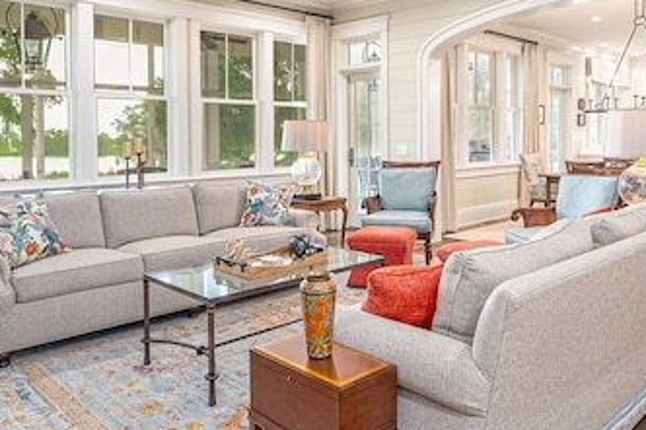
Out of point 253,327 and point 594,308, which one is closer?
point 594,308

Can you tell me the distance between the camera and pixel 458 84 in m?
7.59

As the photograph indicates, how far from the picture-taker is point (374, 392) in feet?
5.73

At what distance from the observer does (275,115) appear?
7132 millimetres

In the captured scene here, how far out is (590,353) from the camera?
208 cm

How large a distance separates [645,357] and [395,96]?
15.5 feet

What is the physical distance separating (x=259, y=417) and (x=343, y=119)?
595cm

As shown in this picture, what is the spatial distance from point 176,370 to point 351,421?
186 centimetres

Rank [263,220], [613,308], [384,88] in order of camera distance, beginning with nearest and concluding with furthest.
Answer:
[613,308] < [263,220] < [384,88]

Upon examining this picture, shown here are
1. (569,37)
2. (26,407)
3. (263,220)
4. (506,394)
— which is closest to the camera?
(506,394)

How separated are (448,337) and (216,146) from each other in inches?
204

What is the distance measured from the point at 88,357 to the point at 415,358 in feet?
7.91

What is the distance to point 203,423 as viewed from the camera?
2738 millimetres

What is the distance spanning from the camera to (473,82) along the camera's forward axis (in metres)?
7.92

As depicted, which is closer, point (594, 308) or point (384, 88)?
point (594, 308)

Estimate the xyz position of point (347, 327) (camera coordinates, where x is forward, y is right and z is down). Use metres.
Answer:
(2.07, 0.09, 0.39)

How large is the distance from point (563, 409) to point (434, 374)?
61 centimetres

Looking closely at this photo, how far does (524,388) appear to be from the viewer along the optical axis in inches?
71.0

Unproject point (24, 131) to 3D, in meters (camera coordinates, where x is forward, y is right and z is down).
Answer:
(5.42, -2.74, -0.80)

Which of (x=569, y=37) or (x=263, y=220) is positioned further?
(x=569, y=37)

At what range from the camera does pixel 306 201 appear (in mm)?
5804

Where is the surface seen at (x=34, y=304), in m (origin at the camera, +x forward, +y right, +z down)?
(3.52, -1.66, 0.50)

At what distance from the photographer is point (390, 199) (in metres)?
5.84
